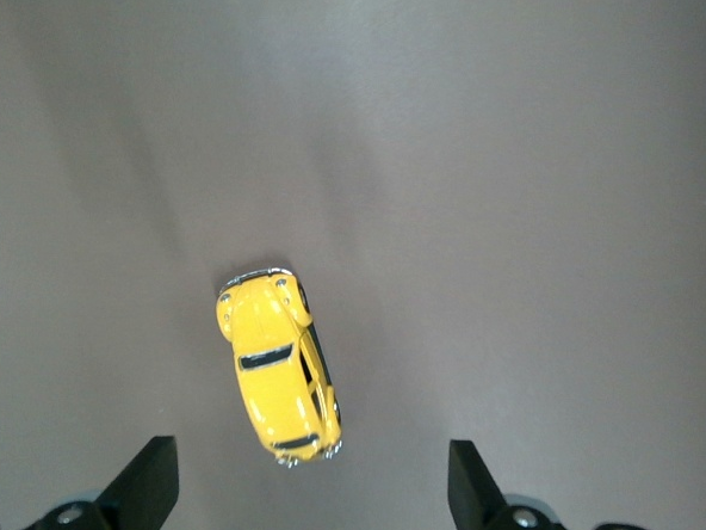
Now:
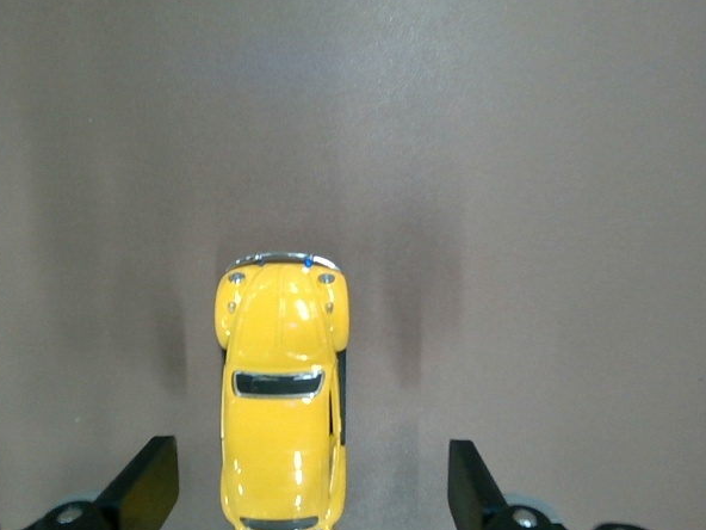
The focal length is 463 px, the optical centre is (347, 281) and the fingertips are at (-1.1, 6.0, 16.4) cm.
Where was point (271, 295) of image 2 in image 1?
[248, 303]
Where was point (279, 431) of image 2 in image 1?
[276, 386]
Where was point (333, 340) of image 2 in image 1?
[295, 321]
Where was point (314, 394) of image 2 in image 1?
[290, 358]
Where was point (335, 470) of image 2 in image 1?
[324, 403]
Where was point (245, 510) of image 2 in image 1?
[274, 438]
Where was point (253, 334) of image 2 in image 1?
[243, 331]
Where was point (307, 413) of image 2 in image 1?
[289, 372]
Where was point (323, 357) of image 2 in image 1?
[290, 333]
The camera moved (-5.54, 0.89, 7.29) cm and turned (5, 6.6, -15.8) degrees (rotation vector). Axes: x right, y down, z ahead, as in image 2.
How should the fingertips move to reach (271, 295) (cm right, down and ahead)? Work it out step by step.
In image 1: (248, 303)
Lens distortion: small
Corrected for the turn = (248, 303) rotated by (-5, -6.6, 15.8) degrees = (182, 308)
Shift in x = 182 - 271 = -89 px
Pixels from centre = 182 - 347 = -165 px
Depth = (focal length · move right - pixels from centre · move ahead) / shift = (463 · (-5.54) - (-165) · 7.29) / (-89) = (-2565.02 - (-1202.85)) / (-89) = -1362.17 / (-89) = 15.3 cm
Right of the camera = (x - centre x) · depth / focal length = (271 - 347) · 15.3 / 463 = -2.5 cm
Down from the camera = (y - centre y) · depth / focal length = (295 - 281) · 15.3 / 463 = 0.5 cm
Offset = (right, down, depth) - fingertips = (-2.5, 0.5, 15.3) - (-1.1, 6.0, 16.4) = (-1.4, -5.5, -1.1) cm
If I closed now, would that point be between the fingertips? no
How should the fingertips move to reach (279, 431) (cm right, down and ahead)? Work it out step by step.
In image 1: (276, 386)
Lens distortion: small
Corrected for the turn = (276, 386) rotated by (-5, -6.6, 15.8) degrees = (185, 400)
Shift in x = 185 - 279 = -94 px
Pixels from centre = 185 - 347 = -162 px
Depth = (focal length · move right - pixels from centre · move ahead) / shift = (463 · (-5.54) - (-162) · 7.29) / (-94) = (-2565.02 - (-1180.98)) / (-94) = -1384.04 / (-94) = 14.7 cm
Right of the camera = (x - centre x) · depth / focal length = (279 - 347) · 14.7 / 463 = -2.2 cm
Down from the camera = (y - centre y) · depth / focal length = (431 - 281) · 14.7 / 463 = 4.8 cm
Offset = (right, down, depth) - fingertips = (-2.2, 4.8, 14.7) - (-1.1, 6.0, 16.4) = (-1.1, -1.2, -1.7) cm
If I closed now, would that point be between the fingertips? maybe
